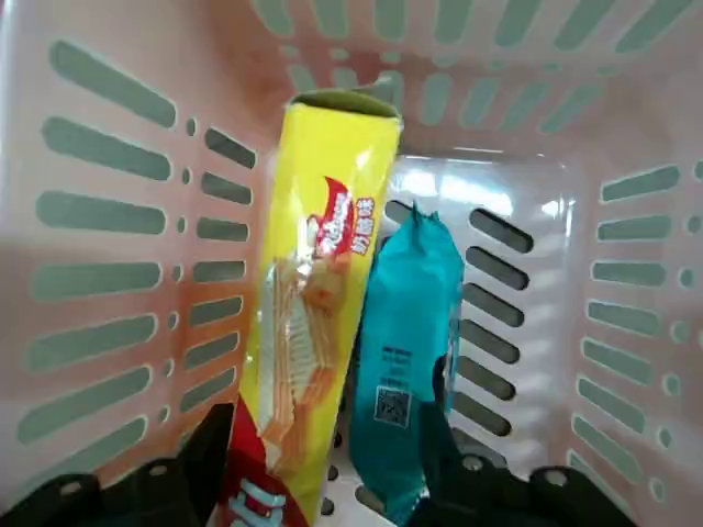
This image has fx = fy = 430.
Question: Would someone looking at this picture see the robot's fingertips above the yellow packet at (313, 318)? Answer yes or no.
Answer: no

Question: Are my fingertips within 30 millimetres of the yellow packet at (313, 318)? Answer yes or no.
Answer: no

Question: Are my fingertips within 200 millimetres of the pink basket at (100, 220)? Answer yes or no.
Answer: yes

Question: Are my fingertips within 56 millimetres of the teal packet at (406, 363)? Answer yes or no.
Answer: yes

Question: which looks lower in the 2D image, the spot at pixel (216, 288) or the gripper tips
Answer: the gripper tips

